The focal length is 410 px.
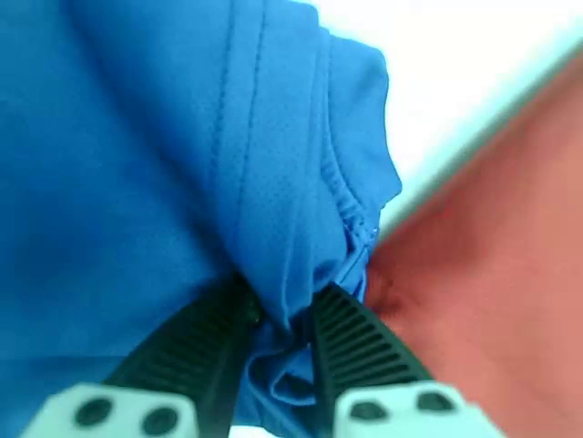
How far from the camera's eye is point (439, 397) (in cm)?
7.7

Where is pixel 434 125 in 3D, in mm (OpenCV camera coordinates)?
(47, -33, 144)

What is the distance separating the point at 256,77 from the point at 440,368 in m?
0.107

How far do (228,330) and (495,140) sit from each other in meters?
0.105

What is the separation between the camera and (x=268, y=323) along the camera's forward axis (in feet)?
0.400

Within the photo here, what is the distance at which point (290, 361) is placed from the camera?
0.394 feet

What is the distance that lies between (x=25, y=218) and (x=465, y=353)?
141mm

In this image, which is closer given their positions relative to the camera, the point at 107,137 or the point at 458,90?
the point at 107,137

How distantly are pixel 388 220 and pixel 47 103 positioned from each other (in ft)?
0.372

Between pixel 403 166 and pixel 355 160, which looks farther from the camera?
pixel 403 166

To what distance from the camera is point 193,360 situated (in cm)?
9.0

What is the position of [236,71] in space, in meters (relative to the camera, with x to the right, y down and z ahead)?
(-0.015, -0.035, 0.098)

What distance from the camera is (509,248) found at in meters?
0.125

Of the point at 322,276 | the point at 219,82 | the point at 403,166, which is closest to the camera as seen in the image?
the point at 219,82

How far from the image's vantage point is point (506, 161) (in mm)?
129

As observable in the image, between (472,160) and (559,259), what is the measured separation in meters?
0.041

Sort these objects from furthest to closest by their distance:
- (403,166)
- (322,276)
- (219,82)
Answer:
(403,166) > (322,276) > (219,82)

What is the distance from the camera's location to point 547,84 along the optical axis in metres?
0.138

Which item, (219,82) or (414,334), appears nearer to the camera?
(219,82)

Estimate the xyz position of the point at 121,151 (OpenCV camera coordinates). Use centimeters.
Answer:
(-5.0, -1.9, 11.7)

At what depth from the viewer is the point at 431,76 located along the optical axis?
13.9 centimetres

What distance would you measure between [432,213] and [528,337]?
0.048 metres

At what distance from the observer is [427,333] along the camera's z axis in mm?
134
